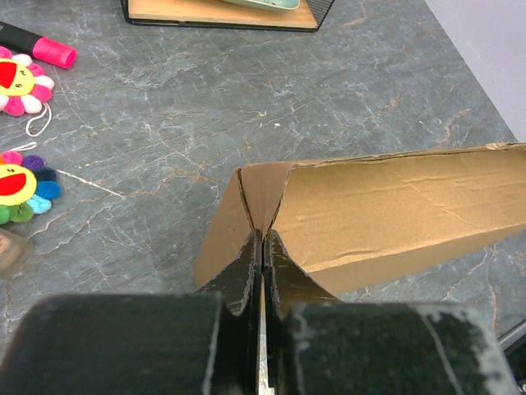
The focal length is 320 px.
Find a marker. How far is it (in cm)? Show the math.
Position in the image: (15, 39)
Opposite edges: (32, 55), (39, 35)
Size in the image = sqrt((39 - 32)**2 + (55 - 35)**2) = 21 px
Real size ~ 2.3 cm
Distance from the camera = focal length * real size / size in the image = 320 * 2.3 / 21 = 35.0 cm
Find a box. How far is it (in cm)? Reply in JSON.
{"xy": [366, 221], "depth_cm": 17.4}
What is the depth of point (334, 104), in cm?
47.6
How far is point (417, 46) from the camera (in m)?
0.63
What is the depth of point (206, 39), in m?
0.44
